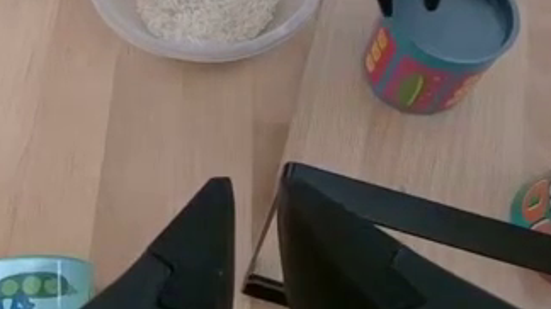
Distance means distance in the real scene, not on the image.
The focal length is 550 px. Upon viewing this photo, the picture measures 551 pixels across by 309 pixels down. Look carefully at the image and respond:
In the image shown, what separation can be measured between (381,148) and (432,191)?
3.4 centimetres

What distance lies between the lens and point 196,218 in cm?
8.4

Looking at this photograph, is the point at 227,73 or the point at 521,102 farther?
the point at 227,73

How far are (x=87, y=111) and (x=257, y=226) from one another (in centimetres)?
13.1

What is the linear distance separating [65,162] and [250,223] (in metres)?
0.12

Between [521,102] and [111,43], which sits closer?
[521,102]

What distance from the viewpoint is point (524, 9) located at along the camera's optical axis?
1.182ft

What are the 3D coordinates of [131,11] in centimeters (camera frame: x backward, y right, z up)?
(-35.8, -9.7, 9.7)

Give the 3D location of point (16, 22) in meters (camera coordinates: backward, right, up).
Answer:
(-0.363, -0.181, 0.092)

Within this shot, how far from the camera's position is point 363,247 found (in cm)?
7.8

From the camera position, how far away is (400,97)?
1.013ft

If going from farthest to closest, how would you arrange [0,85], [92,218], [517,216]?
[0,85], [92,218], [517,216]

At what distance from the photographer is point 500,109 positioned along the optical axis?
1.079 ft

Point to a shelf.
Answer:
[516, 133]

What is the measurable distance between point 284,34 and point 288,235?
24.4 centimetres

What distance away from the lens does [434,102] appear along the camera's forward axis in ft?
1.02

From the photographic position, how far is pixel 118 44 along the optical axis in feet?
1.20

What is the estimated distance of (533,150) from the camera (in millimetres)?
321
